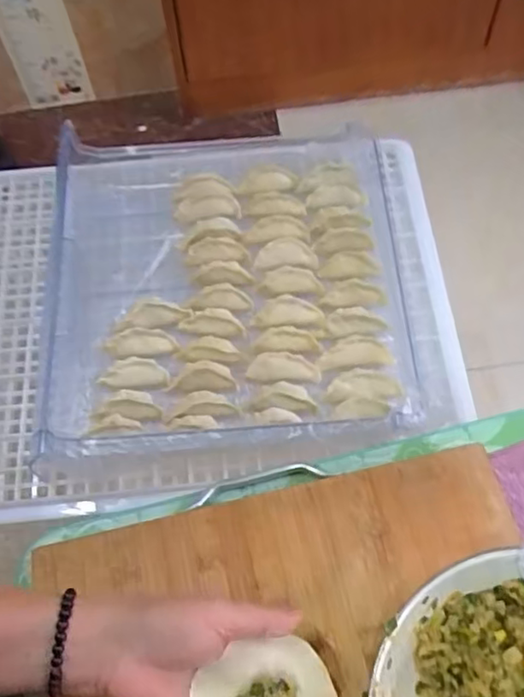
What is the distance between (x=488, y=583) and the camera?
0.388 m

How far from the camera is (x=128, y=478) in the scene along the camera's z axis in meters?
0.604

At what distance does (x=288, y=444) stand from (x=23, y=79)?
3.601 feet

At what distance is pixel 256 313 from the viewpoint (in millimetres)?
675

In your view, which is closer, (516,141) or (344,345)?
(344,345)

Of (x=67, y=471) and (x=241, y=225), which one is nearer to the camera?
(x=67, y=471)

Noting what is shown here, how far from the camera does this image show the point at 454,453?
19.09 inches

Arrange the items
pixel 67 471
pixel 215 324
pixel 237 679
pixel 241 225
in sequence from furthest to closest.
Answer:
pixel 241 225 > pixel 215 324 > pixel 67 471 > pixel 237 679

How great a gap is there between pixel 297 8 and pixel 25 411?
3.153ft

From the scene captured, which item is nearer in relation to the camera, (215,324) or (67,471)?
(67,471)

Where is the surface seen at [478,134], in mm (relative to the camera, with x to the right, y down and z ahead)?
(483, -468, 1442)

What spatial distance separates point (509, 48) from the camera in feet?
4.507

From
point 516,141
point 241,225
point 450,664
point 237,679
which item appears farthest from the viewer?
point 516,141

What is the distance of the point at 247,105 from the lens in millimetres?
1403

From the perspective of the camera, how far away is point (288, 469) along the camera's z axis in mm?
495

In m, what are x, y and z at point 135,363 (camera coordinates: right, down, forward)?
(-0.128, 0.018, 0.642)

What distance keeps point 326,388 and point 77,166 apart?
425 millimetres

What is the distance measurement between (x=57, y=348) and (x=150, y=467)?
0.569 feet

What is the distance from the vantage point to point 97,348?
2.177ft

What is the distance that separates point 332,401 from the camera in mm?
621

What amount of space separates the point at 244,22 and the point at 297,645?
1159mm

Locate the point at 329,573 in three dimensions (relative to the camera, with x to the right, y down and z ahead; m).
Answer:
(0.050, 0.166, 0.441)

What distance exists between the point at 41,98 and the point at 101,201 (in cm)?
74.5
